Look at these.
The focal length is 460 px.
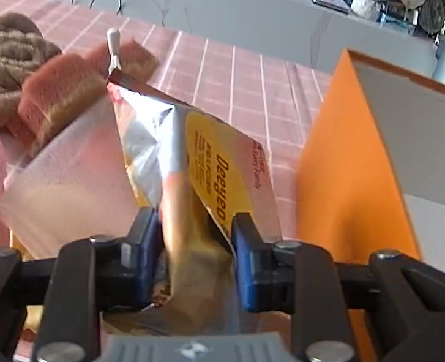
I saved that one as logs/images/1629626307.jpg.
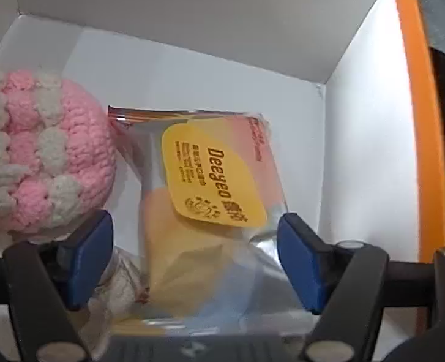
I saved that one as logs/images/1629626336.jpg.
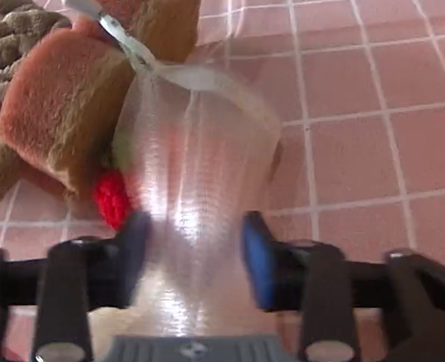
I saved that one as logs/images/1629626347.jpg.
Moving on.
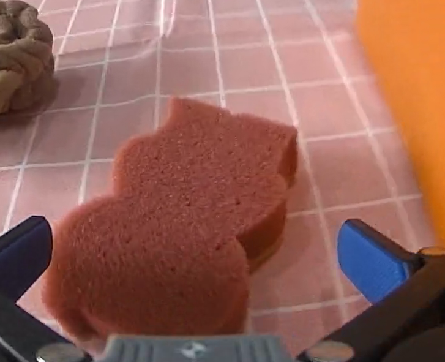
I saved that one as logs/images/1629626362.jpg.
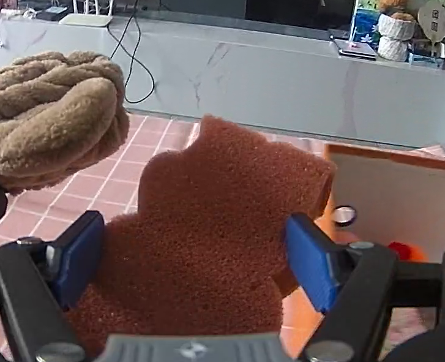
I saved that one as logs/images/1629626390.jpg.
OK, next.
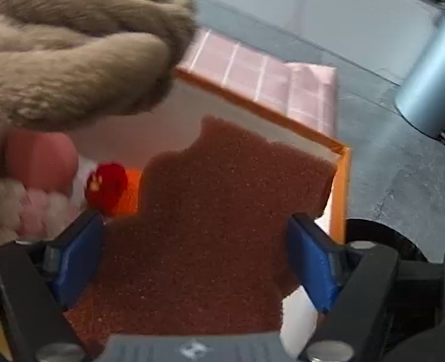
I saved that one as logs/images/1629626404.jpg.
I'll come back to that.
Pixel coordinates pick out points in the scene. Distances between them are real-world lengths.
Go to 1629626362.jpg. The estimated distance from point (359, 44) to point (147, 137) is 17.2 centimetres.
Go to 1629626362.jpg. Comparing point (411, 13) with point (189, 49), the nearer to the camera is point (411, 13).
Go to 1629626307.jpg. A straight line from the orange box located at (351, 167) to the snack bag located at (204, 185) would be 14.0 centimetres long.
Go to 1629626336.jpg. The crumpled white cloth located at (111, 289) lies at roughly 19.5 centimetres from the camera.
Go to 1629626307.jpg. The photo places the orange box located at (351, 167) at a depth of 25.4 centimetres.
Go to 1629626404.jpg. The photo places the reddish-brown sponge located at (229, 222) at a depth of 14.4 centimetres.
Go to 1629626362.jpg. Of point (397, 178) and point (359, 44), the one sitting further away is point (359, 44).
